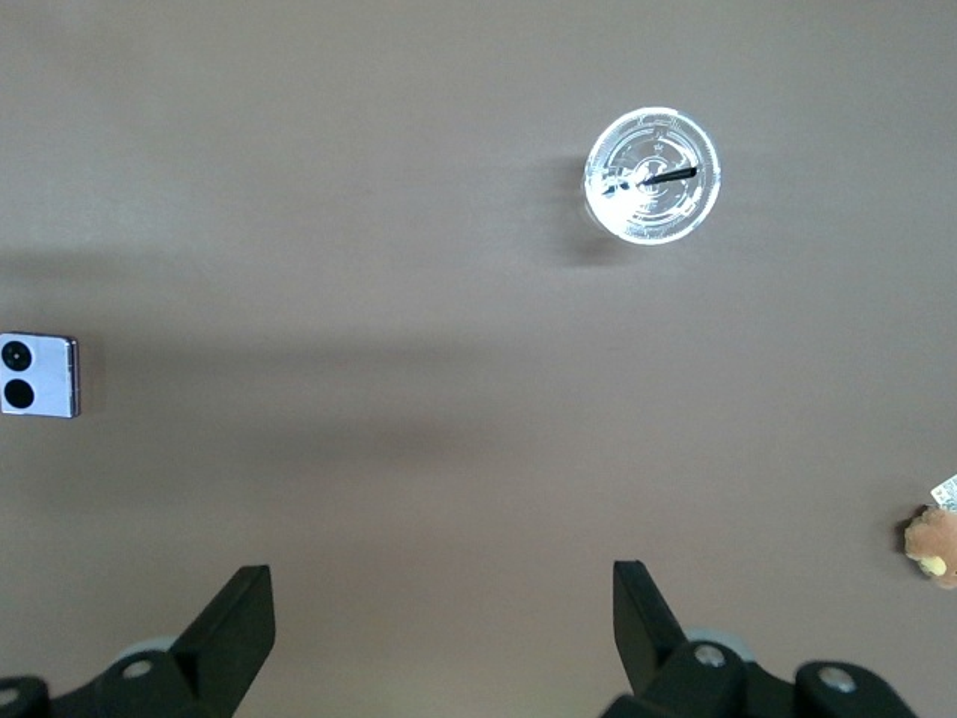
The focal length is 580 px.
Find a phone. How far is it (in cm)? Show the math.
Position in the image: (41, 367)
Endpoints: (39, 334), (39, 415)
Size in pixels = 415 − 334 = 81 px
Actual size ≈ 8.5 cm
Distance = focal length × actual size / size in pixels = 580 × 8.5 / 81 = 60.9 cm
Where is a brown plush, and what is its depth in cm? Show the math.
Position in the image: (932, 531)
Endpoints: (930, 507), (930, 576)
Size in pixels = 576 − 507 = 69 px
Actual size ≈ 6.9 cm
Distance = focal length × actual size / size in pixels = 580 × 6.9 / 69 = 58.0 cm
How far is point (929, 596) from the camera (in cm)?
60.4
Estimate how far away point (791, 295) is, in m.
0.562
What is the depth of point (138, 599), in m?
0.642
